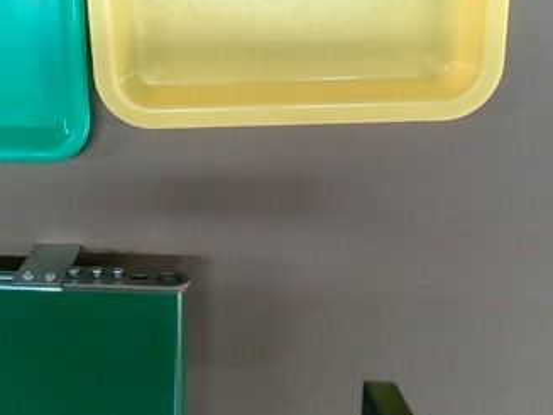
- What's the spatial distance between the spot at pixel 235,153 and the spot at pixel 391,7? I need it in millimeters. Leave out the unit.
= 145
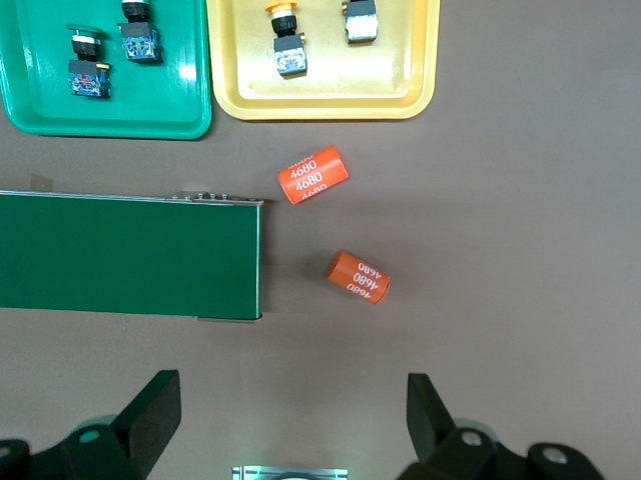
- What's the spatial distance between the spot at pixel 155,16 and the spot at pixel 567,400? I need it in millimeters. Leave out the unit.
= 813
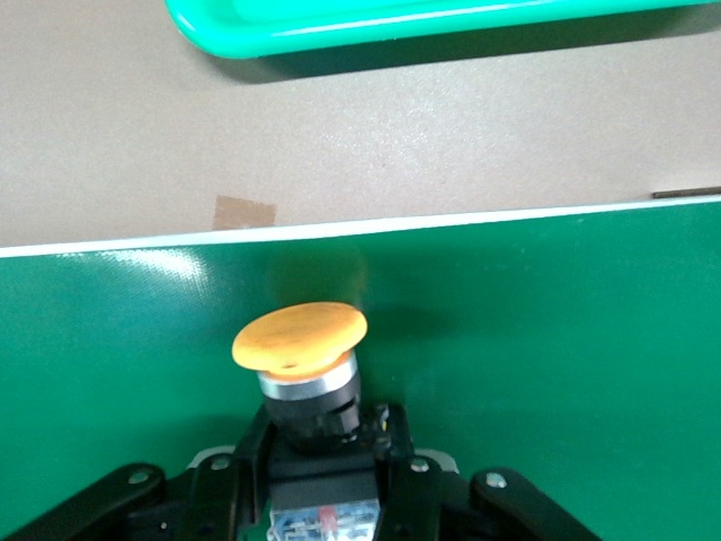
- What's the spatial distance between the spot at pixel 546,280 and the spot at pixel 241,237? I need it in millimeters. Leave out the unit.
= 97
